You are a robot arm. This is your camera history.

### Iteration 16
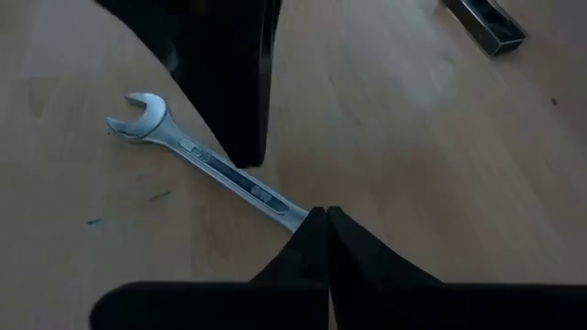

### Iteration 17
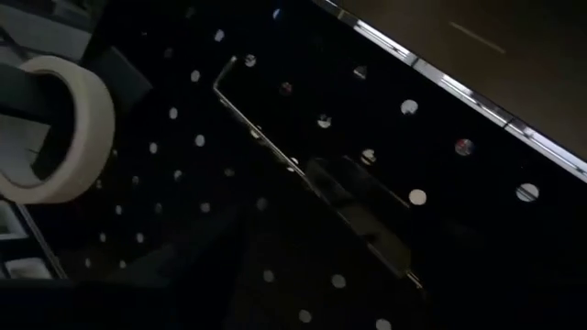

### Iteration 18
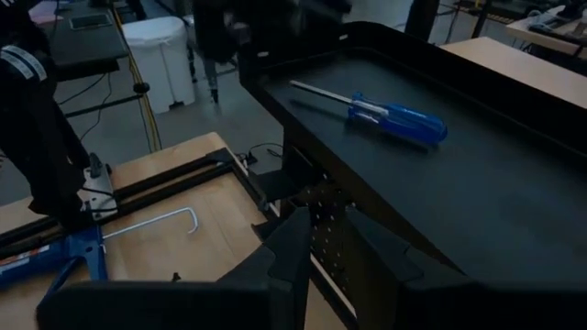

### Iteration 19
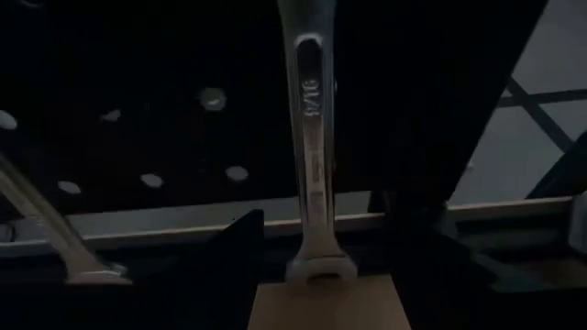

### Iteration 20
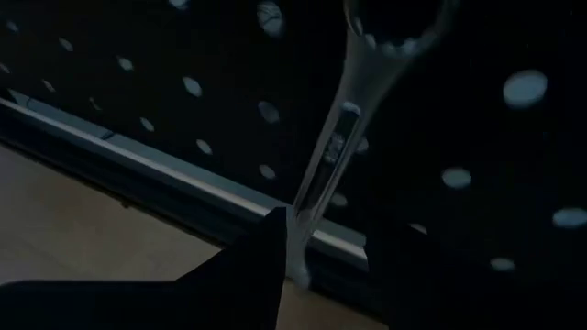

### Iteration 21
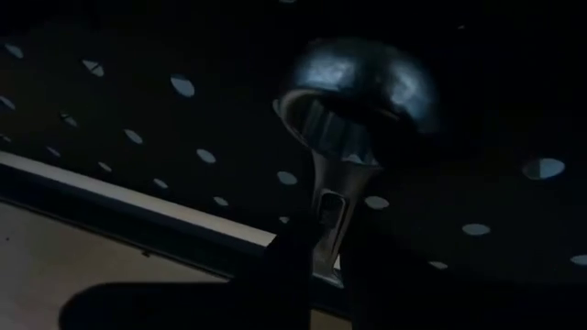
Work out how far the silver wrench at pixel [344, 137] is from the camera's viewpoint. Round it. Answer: Maybe 7 centimeters.
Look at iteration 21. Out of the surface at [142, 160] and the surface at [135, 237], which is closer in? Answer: the surface at [142, 160]
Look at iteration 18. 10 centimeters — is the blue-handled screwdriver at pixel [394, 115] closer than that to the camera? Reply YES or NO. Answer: NO
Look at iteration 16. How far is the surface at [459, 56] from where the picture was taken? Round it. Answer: Depth: 20 centimeters.
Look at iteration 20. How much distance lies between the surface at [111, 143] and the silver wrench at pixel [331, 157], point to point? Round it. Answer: Around 14 centimeters.
